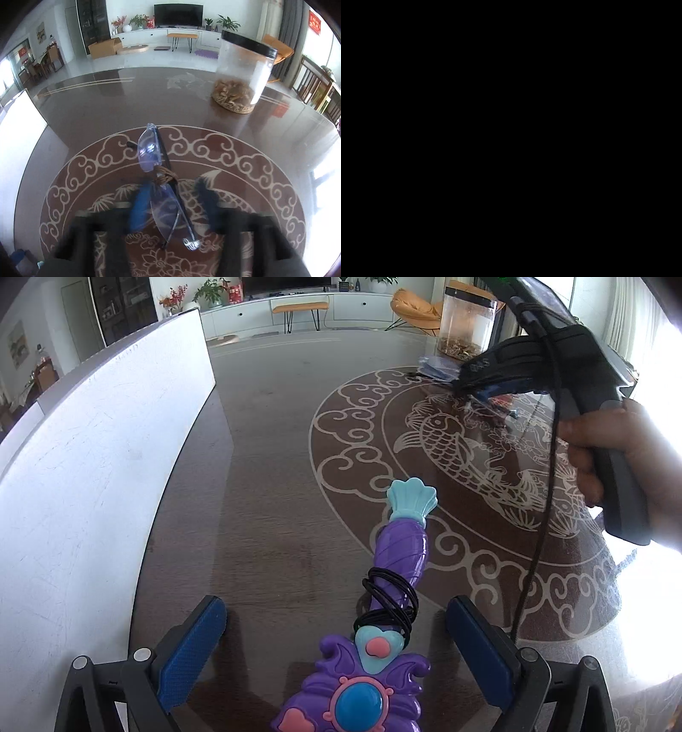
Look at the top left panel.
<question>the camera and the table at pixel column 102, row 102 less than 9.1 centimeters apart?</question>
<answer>No.</answer>
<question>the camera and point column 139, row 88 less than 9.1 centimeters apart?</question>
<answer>No.</answer>
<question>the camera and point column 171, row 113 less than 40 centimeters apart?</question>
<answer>Yes.</answer>
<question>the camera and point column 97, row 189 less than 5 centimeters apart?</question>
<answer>No.</answer>
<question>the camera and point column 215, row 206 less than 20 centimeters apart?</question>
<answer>Yes.</answer>
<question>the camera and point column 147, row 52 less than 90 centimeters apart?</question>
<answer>No.</answer>
